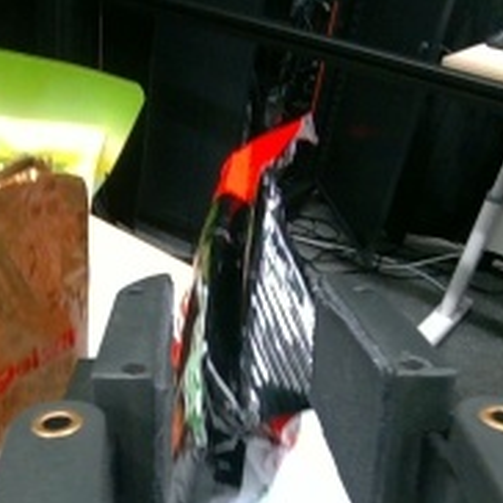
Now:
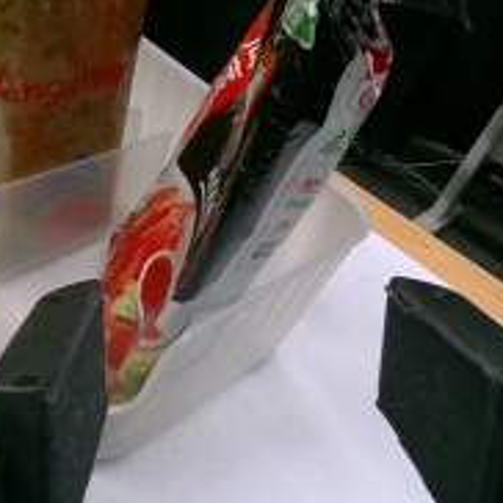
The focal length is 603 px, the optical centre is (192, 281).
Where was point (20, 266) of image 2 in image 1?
out of view
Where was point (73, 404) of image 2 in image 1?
on the gripper
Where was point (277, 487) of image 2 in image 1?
out of view
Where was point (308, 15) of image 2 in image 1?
[192, 411]
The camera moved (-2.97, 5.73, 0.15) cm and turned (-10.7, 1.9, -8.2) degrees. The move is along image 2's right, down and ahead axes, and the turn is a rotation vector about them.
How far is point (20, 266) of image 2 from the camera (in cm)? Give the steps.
In image 1: out of view, so can't triangulate
Depth by eye ~ 29.2 cm
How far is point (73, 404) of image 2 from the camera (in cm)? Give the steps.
In image 1: it moves with the camera, so can't triangulate
Depth by eye ~ 7.9 cm
